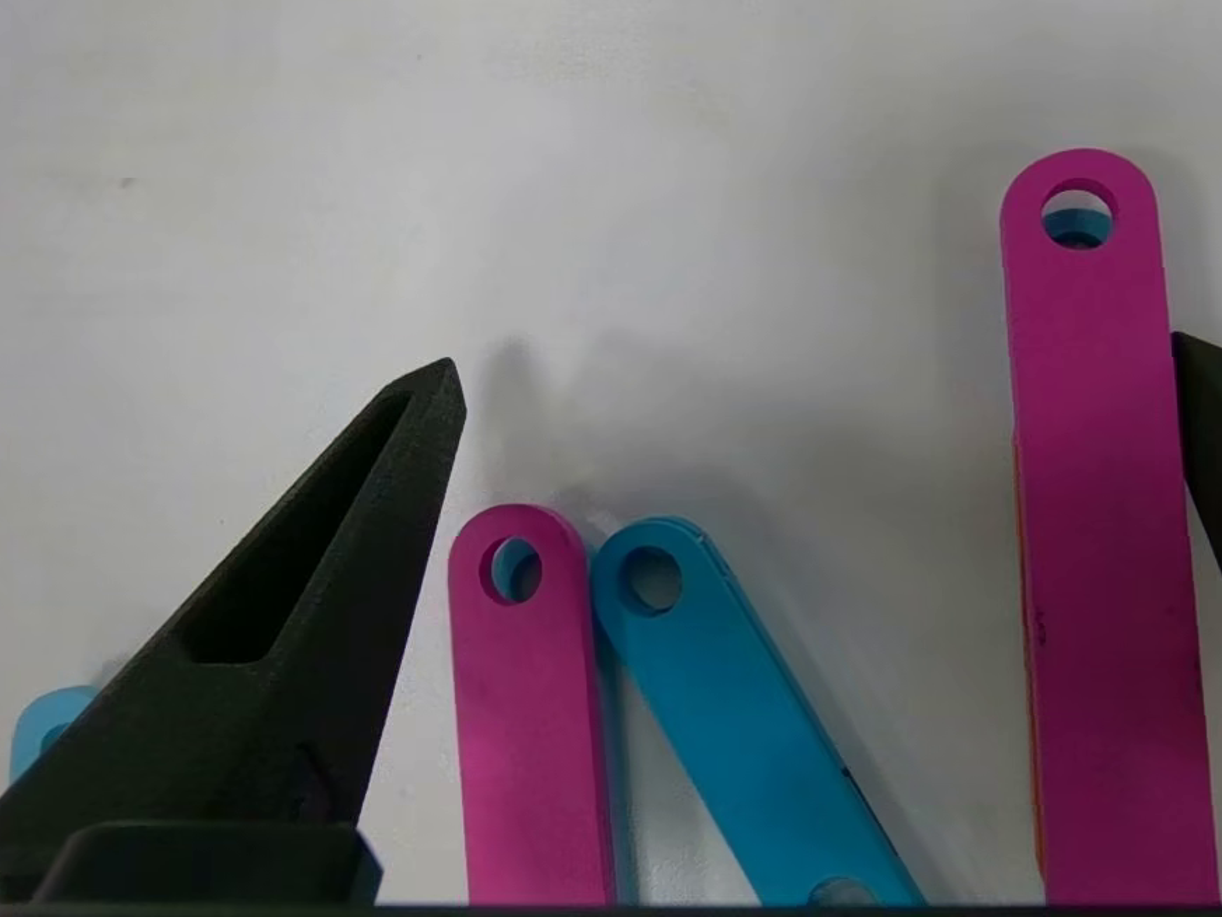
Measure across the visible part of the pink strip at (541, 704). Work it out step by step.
True size ~ 1.9 cm
Edges: (457, 711), (599, 700)
Size in pixels = sqrt((599 - 457)**2 + (711 - 700)**2) = 142 px
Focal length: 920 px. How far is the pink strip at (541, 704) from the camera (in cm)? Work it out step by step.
Depth = focal length * true size / size in pixels = 920 * 1.9 / 142 = 12.3 cm
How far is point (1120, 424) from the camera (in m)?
0.107
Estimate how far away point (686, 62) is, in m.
0.132
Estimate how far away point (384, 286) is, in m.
0.138
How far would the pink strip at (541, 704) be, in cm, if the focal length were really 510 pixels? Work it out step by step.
Depth = focal length * true size / size in pixels = 510 * 1.9 / 142 = 6.8 cm
